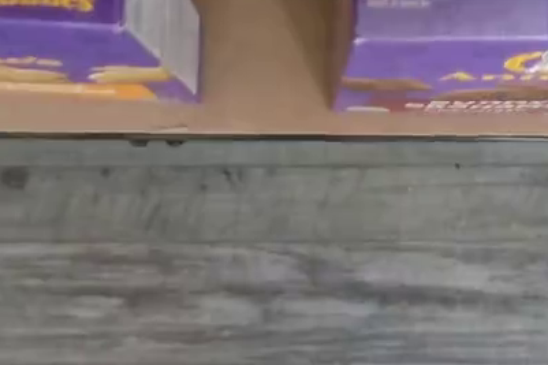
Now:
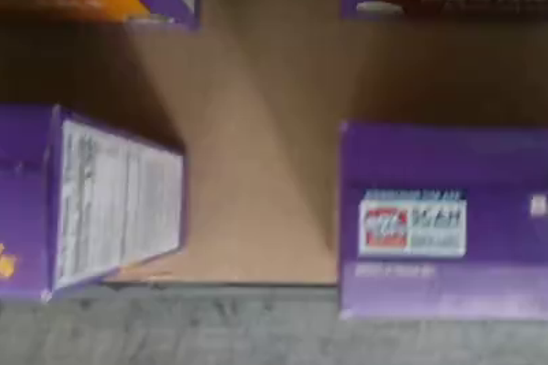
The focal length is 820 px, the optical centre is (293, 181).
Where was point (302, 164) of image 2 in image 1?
[305, 27]
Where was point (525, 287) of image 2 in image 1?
[501, 15]
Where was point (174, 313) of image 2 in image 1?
[185, 180]
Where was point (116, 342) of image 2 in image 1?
[133, 206]
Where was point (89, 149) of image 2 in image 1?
out of view
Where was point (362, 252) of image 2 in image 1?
out of view
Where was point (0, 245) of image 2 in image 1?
out of view
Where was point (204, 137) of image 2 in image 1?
[216, 3]
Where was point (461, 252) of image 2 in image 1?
out of view
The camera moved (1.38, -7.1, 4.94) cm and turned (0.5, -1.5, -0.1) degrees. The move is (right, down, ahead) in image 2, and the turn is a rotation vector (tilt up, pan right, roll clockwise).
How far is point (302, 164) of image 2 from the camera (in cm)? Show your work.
Same point in image 1: (305, 27)
Lens distortion: small
Without the rotation = (305, 27) rotated by (-0.5, 1.5, 0.1) degrees = (327, 34)
Disparity in y = 34 − 164 = -130 px
Pixels from centre = 34 − 181 = -147 px
Depth = (focal length × move down − pixels from centre × move ahead) ÷ disparity = (820 × (-7.1) − (-147) × 4.94) ÷ (-130) = (-5822 − (-726.18)) ÷ (-130) = -5095.82 ÷ (-130) = 39.2 cm
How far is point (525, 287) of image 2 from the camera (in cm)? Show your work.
Same point in image 1: (501, 15)
Lens distortion: small
Without the rotation = (501, 15) rotated by (-0.5, 1.5, 0.1) degrees = (524, 22)
Disparity in y = 22 − 287 = -265 px
Pixels from centre = 22 − 181 = -159 px
Depth = (focal length × move down − pixels from centre × move ahead) ÷ disparity = (820 × (-7.1) − (-159) × 4.94) ÷ (-265) = (-5822 − (-785.46)) ÷ (-265) = -5036.54 ÷ (-265) = 19.0 cm
